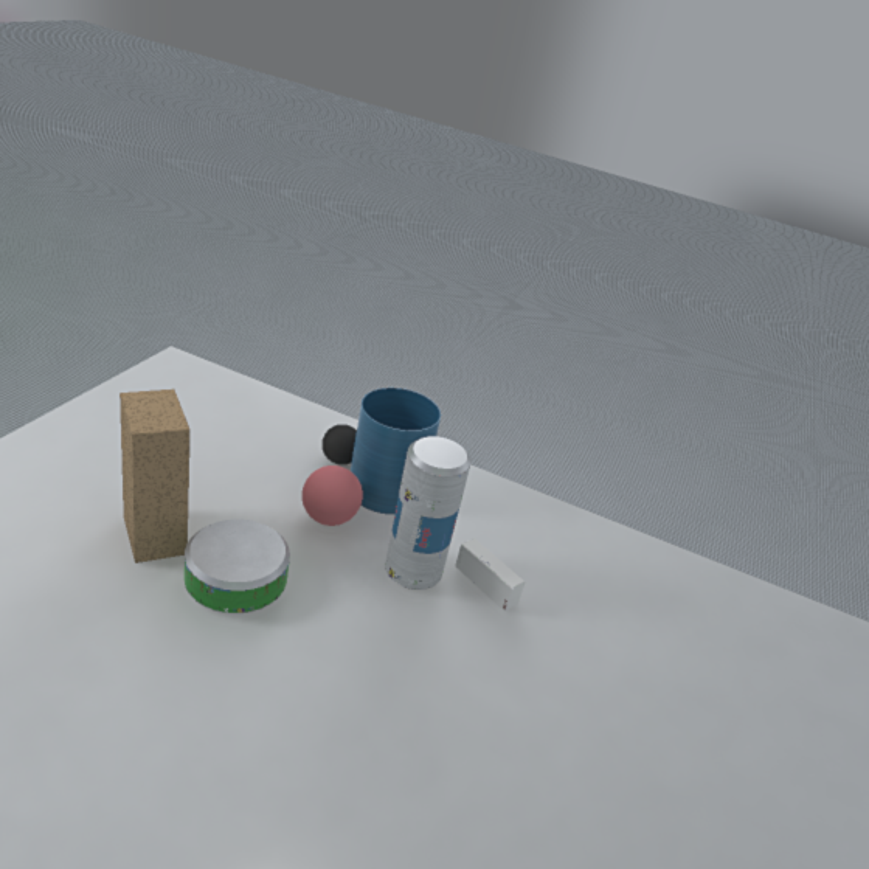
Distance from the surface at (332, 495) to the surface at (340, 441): 10.4 cm
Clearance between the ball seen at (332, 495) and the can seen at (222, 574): 4.9 cm
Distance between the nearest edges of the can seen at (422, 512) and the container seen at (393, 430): 5.5 cm
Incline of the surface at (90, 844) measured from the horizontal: 0°
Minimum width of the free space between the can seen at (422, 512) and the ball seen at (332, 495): 4.7 cm
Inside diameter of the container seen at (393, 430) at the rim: 7.5 cm
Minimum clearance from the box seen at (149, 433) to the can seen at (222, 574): 0.9 cm
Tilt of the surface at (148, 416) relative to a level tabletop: 0°
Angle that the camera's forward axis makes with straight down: 58°
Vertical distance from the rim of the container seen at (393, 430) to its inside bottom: 9.2 cm
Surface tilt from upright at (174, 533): 0°
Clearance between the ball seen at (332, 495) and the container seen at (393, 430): 1.1 cm
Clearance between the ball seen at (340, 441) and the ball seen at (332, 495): 4.8 cm
